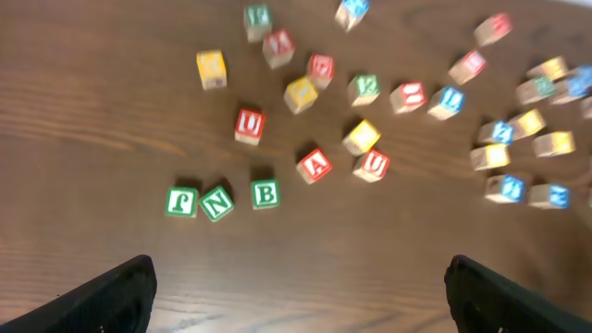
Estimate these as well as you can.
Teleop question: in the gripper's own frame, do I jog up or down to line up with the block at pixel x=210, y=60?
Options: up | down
up
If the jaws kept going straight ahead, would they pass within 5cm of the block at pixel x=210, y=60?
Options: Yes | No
No
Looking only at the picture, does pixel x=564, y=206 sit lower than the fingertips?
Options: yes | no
no
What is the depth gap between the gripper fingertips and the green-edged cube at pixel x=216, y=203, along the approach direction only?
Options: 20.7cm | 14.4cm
20.7cm
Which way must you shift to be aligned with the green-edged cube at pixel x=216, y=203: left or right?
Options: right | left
left
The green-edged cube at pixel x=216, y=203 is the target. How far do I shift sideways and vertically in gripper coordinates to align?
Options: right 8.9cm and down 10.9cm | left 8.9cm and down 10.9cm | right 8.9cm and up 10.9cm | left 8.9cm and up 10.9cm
left 8.9cm and down 10.9cm
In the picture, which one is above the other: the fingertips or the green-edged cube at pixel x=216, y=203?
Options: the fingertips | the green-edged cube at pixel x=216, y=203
the green-edged cube at pixel x=216, y=203
